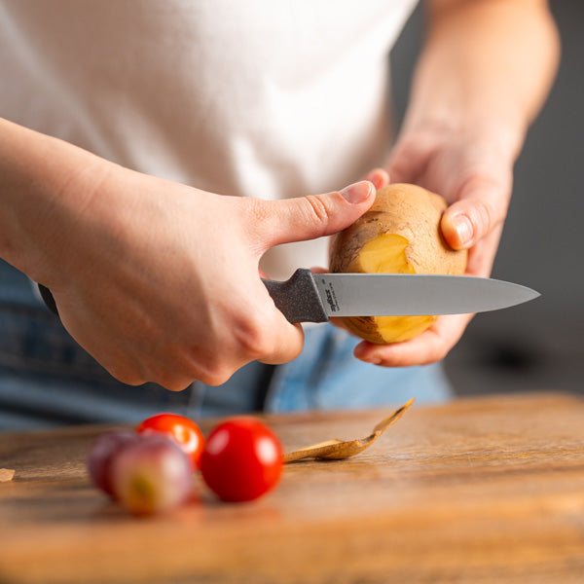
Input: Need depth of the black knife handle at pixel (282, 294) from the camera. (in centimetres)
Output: It's roughly 45.3 cm from the lens.
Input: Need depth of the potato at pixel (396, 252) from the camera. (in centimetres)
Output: It's roughly 47.3 cm from the lens.
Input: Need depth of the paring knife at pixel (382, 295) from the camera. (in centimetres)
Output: It's roughly 45.4 cm from the lens.
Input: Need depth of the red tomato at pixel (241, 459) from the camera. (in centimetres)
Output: It's roughly 38.2 cm from the lens.
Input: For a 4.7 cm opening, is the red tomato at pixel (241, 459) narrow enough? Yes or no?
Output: yes
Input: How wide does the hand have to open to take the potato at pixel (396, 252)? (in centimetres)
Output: Something like 6.1 cm.
